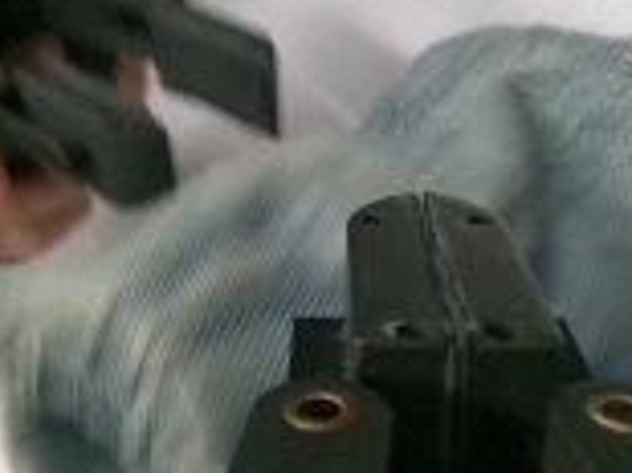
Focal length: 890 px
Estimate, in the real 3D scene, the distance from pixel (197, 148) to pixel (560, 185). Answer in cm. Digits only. 17.3
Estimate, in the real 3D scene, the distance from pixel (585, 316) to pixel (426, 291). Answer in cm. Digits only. 9.8
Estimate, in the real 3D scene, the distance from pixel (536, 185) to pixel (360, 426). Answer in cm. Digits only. 14.0
